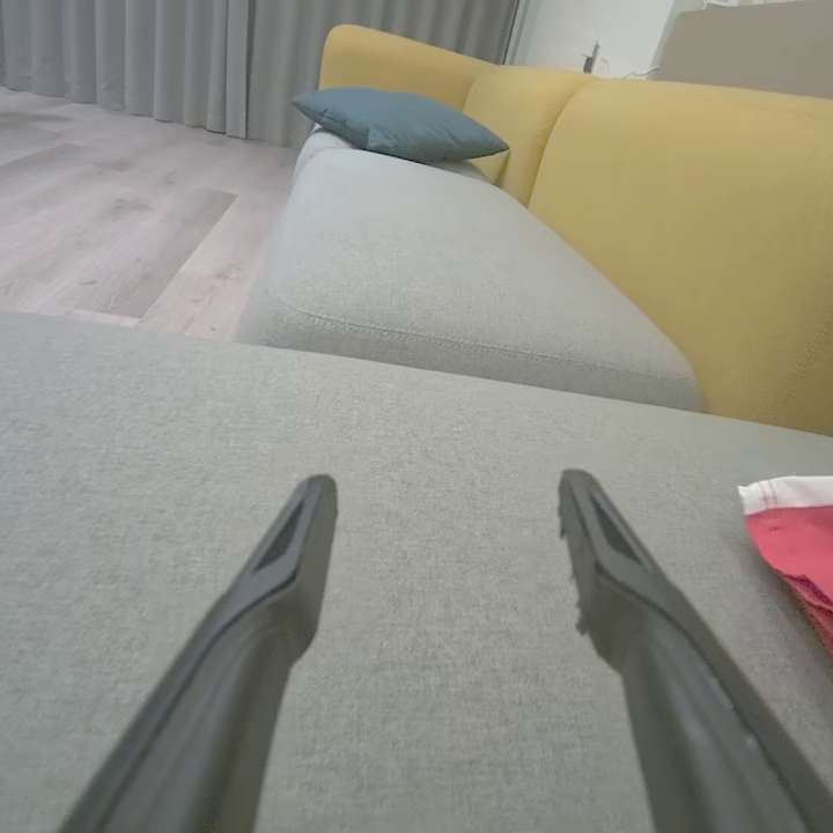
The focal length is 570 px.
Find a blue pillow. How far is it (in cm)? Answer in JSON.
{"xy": [405, 125], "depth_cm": 152.1}
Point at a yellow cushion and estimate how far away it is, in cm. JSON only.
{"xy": [832, 235], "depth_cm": 60.6}
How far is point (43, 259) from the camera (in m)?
1.29
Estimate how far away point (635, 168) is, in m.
1.03
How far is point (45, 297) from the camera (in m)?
1.13
